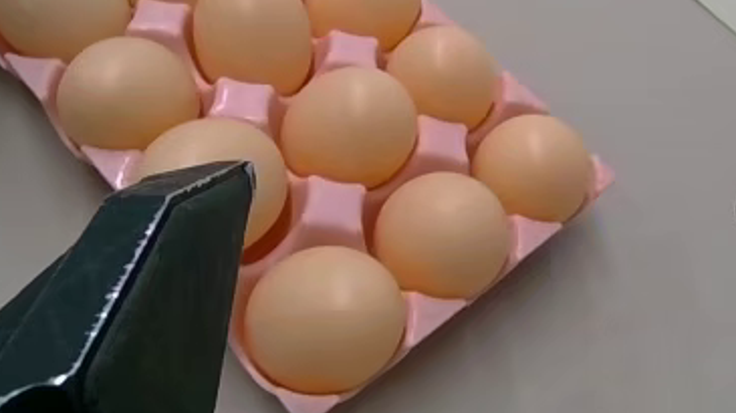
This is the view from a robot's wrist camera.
width (the egg at (325, 311)):
40 mm
the egg at (325, 311) depth estimate:
204 mm
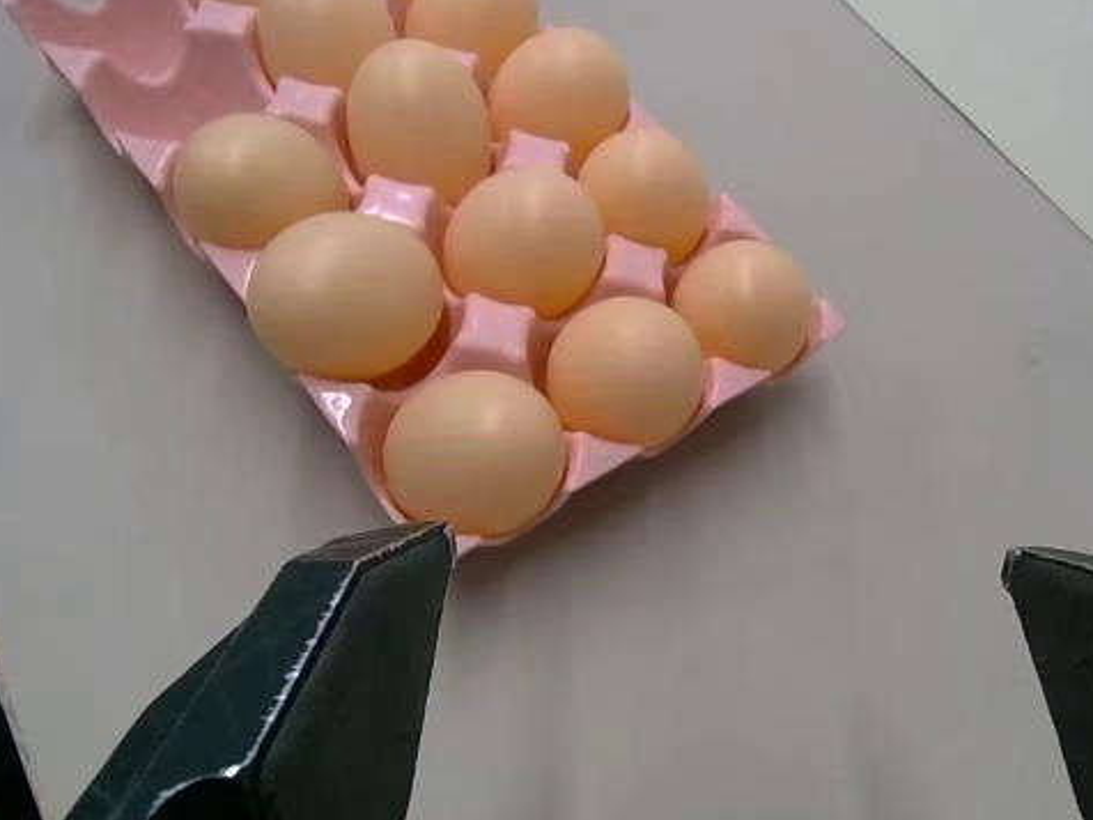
the egg at (347, 283) depth estimate:
206 mm
